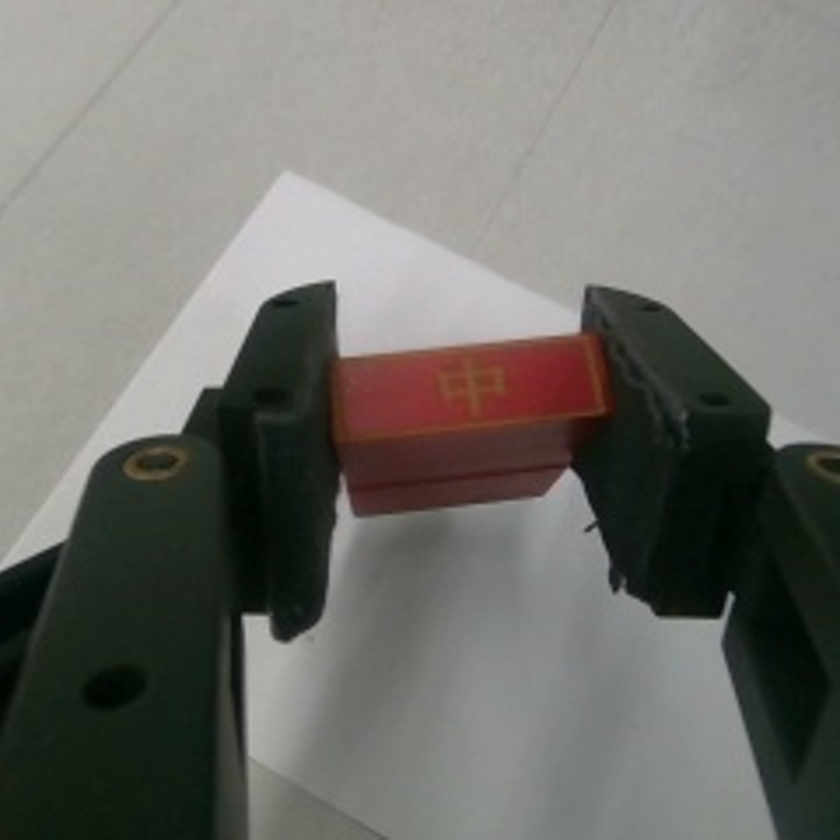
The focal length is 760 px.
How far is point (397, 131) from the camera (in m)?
0.17
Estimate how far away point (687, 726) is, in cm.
13.3
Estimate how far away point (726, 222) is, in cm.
16.8
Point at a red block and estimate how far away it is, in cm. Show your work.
Location: (463, 421)
Edges: (338, 438), (606, 411)
Size in the image = sqrt((606 - 338)^2 + (438 - 411)^2) = 269 px
Real size: about 3.5 cm
Distance = focal length * real size / size in the image = 760 * 3.5 / 269 = 9.9 cm
